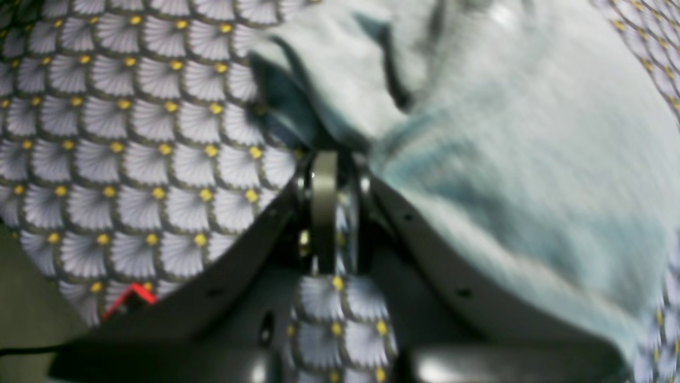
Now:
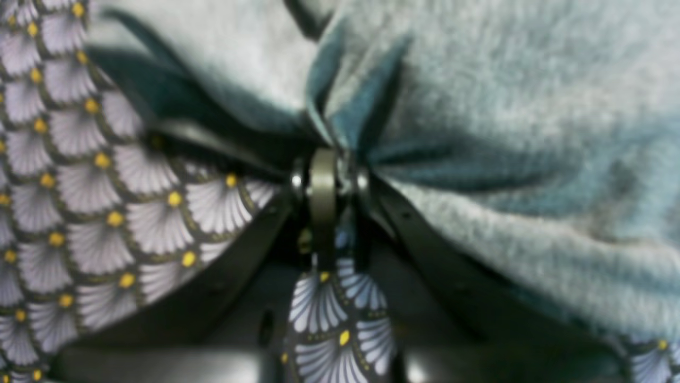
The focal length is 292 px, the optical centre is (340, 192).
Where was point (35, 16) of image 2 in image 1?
out of view
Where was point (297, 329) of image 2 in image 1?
hidden
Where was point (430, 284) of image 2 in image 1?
on the gripper
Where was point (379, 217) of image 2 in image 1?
on the gripper
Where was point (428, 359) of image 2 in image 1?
on the gripper
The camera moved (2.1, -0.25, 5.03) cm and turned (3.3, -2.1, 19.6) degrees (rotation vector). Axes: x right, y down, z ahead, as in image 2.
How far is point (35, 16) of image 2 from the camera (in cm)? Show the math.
In image 1: out of view, so can't triangulate
Depth ≈ 14.7 cm
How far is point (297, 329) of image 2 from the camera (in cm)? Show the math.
In image 1: hidden, so can't triangulate
Depth ≈ 12.5 cm
